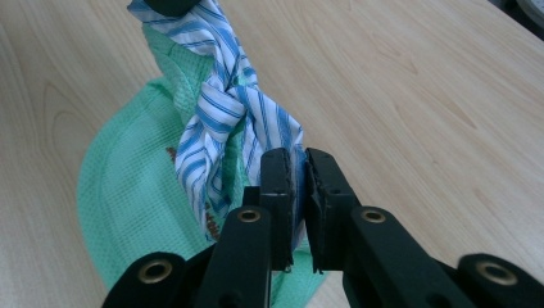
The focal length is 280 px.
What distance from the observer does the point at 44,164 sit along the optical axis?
0.582 feet

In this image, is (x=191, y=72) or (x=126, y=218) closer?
(x=191, y=72)

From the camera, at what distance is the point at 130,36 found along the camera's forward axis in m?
0.24

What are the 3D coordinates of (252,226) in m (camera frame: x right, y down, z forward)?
(-0.004, 0.016, 0.063)

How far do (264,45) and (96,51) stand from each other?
5.50 inches

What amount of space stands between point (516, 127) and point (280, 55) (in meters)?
0.23

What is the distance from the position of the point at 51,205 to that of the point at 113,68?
4.41 inches

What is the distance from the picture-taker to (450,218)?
0.660 ft

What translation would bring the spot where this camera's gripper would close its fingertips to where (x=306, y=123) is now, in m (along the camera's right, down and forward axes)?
(0.018, -0.030, 0.109)

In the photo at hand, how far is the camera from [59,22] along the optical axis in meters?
0.23

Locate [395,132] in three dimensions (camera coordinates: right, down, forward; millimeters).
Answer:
(103, -17, 230)

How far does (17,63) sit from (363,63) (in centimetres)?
28.4

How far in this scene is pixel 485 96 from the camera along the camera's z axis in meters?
0.27

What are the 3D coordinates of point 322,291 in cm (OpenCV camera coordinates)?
(3.1, 8.3, 16.7)

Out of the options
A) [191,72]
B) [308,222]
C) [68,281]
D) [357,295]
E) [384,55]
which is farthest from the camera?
[384,55]

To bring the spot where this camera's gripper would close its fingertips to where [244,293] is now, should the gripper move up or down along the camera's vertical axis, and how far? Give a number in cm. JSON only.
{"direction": "down", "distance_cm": 1.7}

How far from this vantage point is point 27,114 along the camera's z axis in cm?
19.1

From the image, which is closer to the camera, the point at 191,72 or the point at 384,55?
the point at 191,72

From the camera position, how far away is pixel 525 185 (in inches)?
8.84

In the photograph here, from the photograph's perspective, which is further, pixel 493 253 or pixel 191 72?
pixel 493 253

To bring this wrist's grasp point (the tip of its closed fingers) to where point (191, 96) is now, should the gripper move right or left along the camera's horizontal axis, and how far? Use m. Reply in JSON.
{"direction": "left", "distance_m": 0.047}

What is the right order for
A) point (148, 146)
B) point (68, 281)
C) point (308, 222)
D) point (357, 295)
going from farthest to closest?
point (148, 146)
point (68, 281)
point (308, 222)
point (357, 295)

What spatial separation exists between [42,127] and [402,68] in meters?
0.30

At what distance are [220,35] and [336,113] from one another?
5.49 inches

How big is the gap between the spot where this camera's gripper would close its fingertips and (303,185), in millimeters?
23

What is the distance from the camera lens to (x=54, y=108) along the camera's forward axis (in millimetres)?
196

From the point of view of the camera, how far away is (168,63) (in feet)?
0.43
